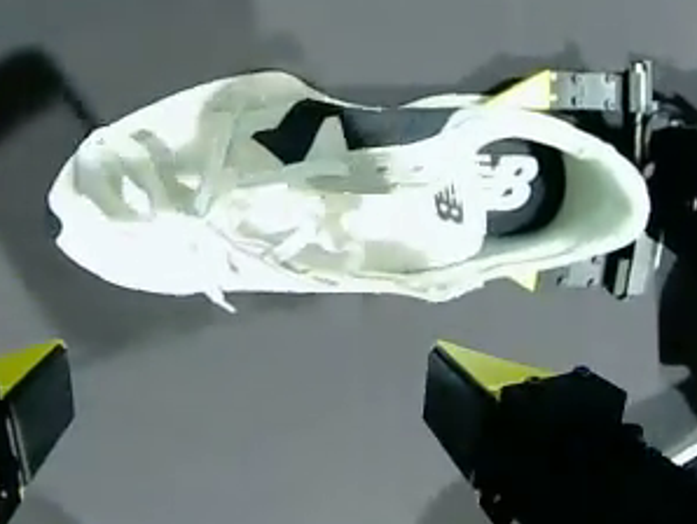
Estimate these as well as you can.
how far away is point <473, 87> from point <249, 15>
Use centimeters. 14.1 cm
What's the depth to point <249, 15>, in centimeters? 24.4 cm
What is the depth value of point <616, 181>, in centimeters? 20.0 cm
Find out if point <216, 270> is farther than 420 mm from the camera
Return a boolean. false
